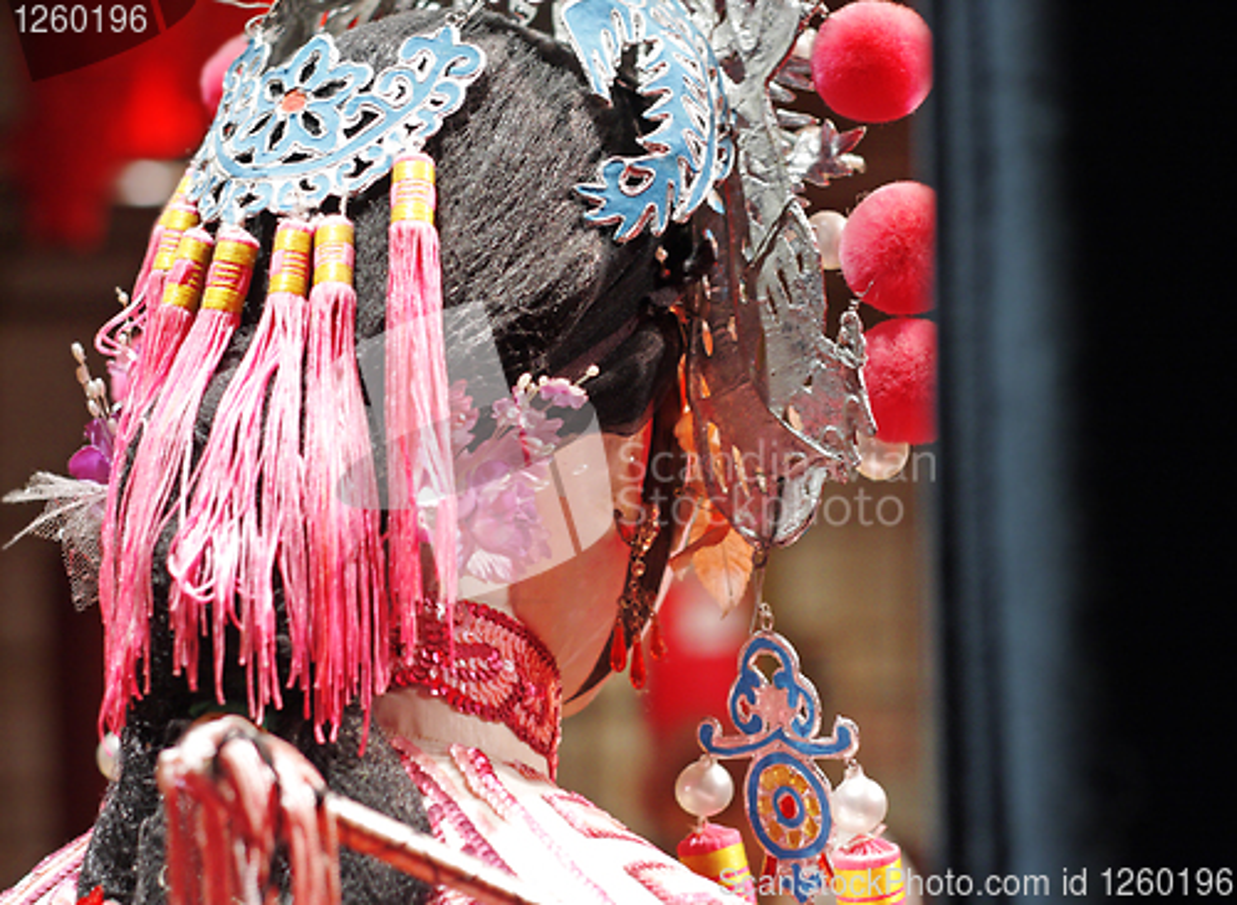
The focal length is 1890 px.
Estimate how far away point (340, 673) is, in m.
0.52
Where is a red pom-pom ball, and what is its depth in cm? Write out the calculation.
Position in the image: (891, 248)
Edge pixels: (889, 312), (896, 184)
Size in pixels = sqrt((896 - 889)**2 + (312 - 184)**2) = 128 px
Real size ~ 4.4 cm
Distance from the camera = focal length * real size / size in pixels = 1890 * 4.4 / 128 = 65.0 cm
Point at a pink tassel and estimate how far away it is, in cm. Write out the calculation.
Position in the image: (340, 495)
Edge pixels: (330, 218), (335, 738)
Size in pixels = sqrt((335 - 330)**2 + (738 - 218)**2) = 520 px
Real size ~ 14.5 cm
Distance from the camera = focal length * real size / size in pixels = 1890 * 14.5 / 520 = 52.7 cm
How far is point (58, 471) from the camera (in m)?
0.61
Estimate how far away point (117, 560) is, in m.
0.54
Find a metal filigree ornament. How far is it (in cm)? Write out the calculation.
Position in the image: (322, 122)
Edge pixels: (191, 179), (483, 55)
Size in pixels = sqrt((483 - 191)**2 + (179 - 55)**2) = 317 px
Real size ~ 9.6 cm
Distance from the camera = focal length * real size / size in pixels = 1890 * 9.6 / 317 = 57.2 cm
